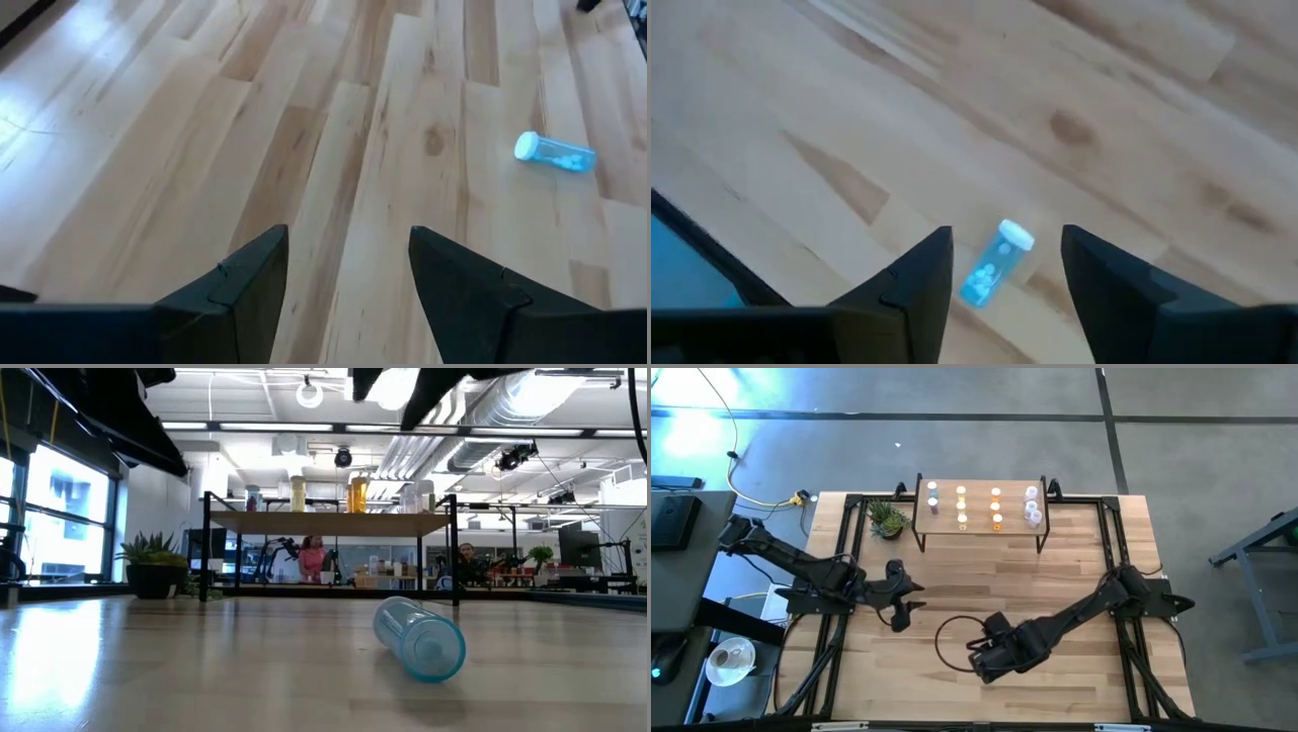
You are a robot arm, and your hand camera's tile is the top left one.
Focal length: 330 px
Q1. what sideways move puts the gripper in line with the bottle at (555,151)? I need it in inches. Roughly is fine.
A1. It comes to 8 in to the right.

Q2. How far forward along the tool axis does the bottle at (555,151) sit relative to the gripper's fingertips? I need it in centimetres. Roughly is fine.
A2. 20 cm or so.

